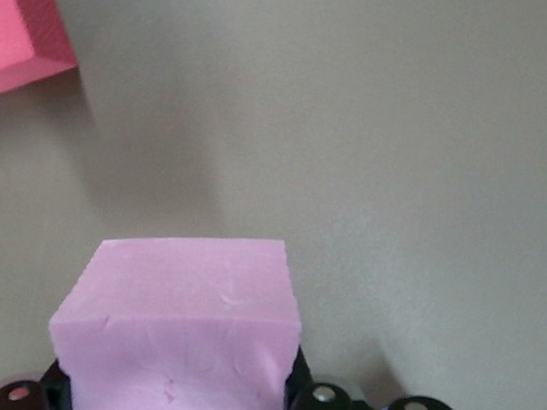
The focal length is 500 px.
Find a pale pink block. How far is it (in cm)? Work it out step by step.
Position in the image: (176, 332)
Opposite edges: (59, 359), (293, 359)
Apparent span = 293 - 59 = 234 px
True span ≈ 5.7 cm
Depth = focal length · true span / apparent span = 500 · 5.7 / 234 = 12.2 cm
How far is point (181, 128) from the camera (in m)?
0.275
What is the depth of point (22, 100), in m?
0.276
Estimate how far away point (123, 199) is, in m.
0.283
